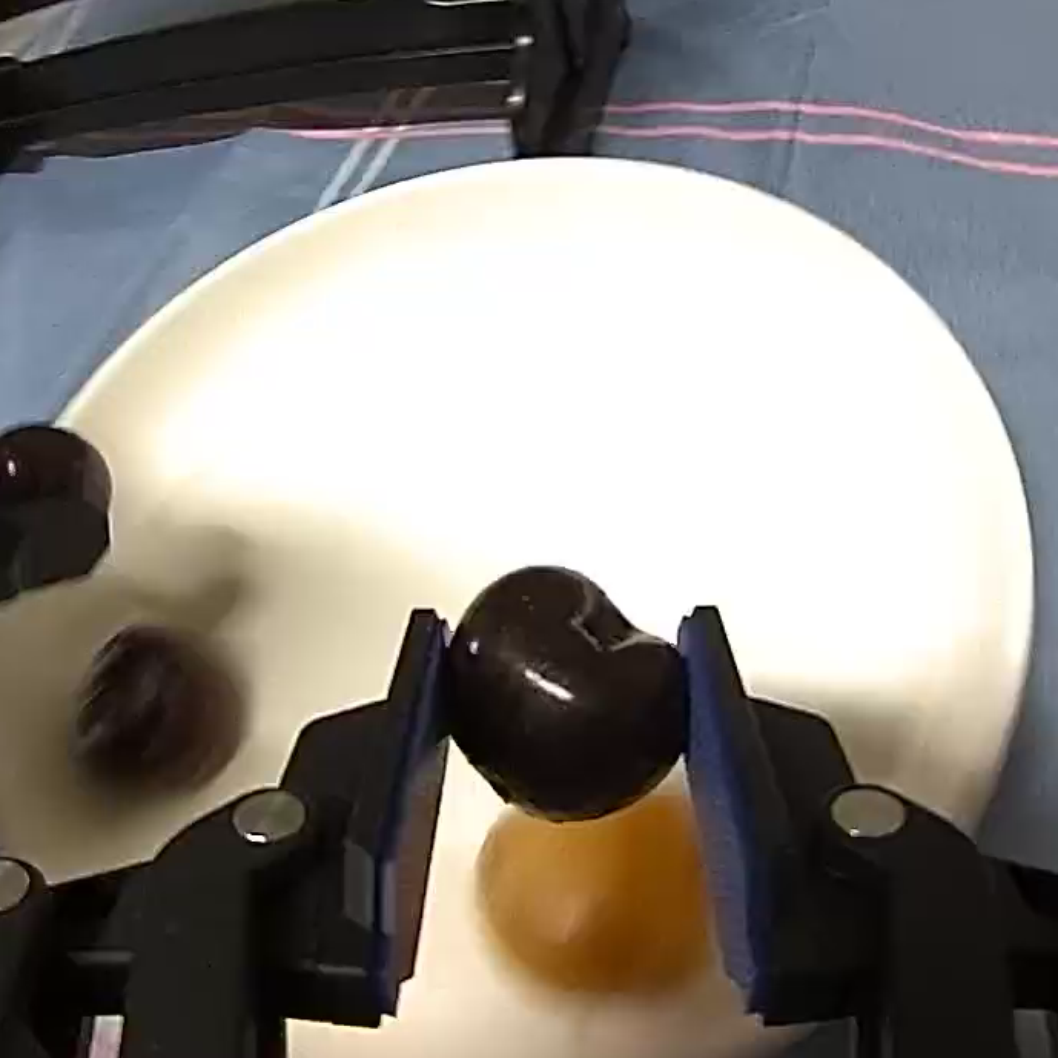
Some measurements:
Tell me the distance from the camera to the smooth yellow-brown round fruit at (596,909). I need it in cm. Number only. 14.0
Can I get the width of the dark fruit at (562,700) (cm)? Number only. 3.1
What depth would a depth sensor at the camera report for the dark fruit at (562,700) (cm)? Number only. 10.6
